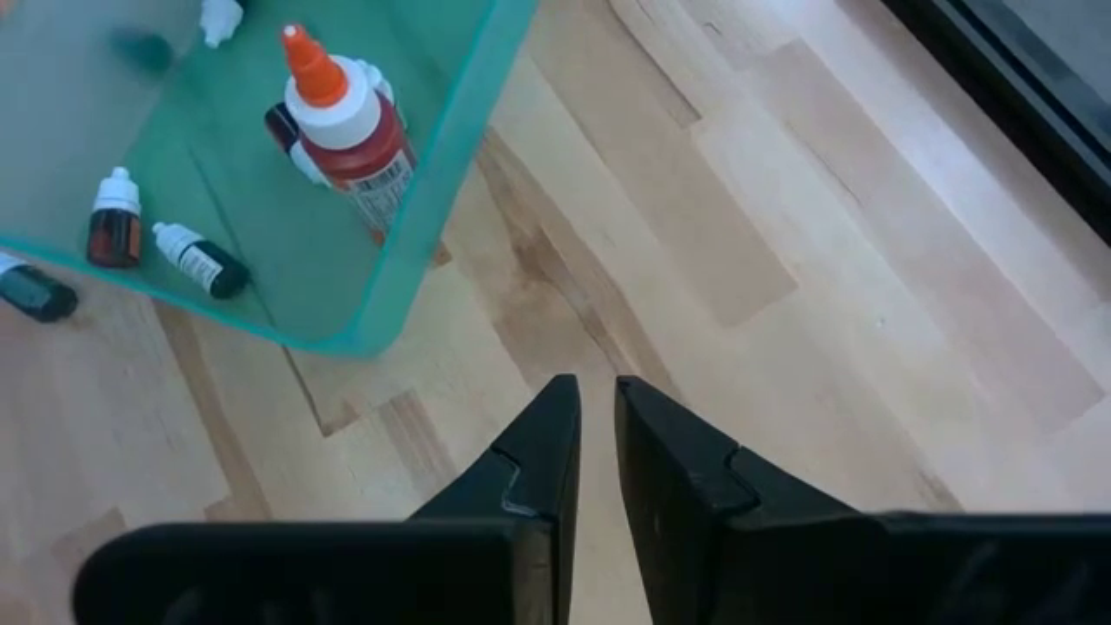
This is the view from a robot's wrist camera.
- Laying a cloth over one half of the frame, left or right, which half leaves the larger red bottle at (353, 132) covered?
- left
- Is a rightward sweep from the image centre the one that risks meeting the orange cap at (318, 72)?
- no
